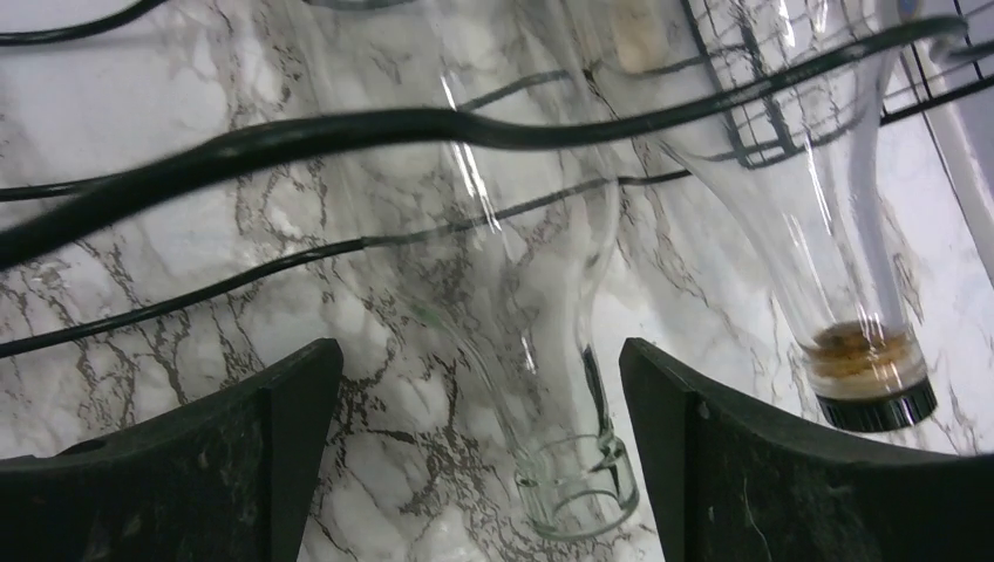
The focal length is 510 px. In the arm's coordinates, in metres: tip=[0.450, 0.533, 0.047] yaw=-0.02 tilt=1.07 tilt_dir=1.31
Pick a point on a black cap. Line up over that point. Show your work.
Black cap: at (892, 412)
Spot straight below the gripper: (458, 349)
Error right in the picture ≈ 0.103 m
Error up in the picture ≈ -0.019 m
Picture right, in the arm's axes = (cos(yaw), sin(yaw)) = (cos(-0.02), sin(-0.02)) = (1.000, -0.020)
Picture up, in the arm's axes = (-sin(yaw), cos(yaw)) = (0.020, 1.000)
Move = error right · picture right + error up · picture up = 0.103 · (1.000, -0.020) + (-0.019) · (0.020, 1.000) = (0.103, -0.021) m
Target = tip + move = (0.450, 0.533) + (0.103, -0.021) = (0.553, 0.512) m
Length of the move = √(0.103² + (-0.021)²) = 0.105 m
Already lined up (within 0.02 m)? 0.105 ≥ 0.02, so no
